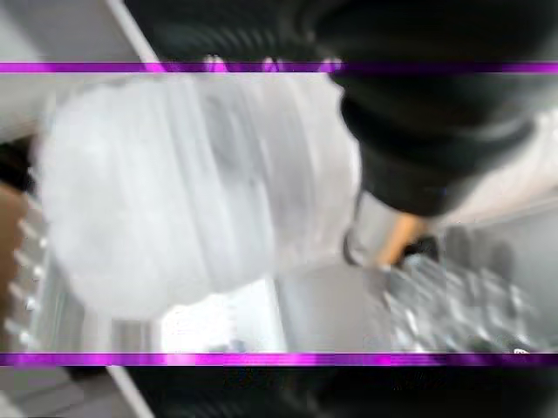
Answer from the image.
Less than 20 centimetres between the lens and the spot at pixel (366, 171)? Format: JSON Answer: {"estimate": true}
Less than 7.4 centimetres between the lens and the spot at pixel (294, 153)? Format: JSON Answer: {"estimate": false}
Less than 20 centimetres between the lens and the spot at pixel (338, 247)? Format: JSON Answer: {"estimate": true}
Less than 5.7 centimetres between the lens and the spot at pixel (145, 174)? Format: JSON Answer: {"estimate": false}
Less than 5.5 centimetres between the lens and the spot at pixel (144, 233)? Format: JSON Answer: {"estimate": false}
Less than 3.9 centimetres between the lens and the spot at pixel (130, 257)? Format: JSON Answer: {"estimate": false}
